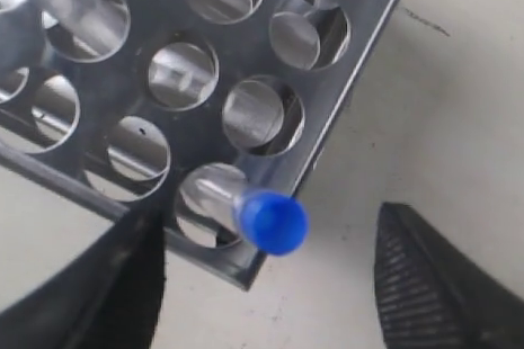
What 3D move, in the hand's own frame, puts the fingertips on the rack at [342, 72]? Move 0.7 inches to the right, 1.0 inches up and 1.5 inches forward.
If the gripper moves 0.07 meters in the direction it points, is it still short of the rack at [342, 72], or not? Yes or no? No.
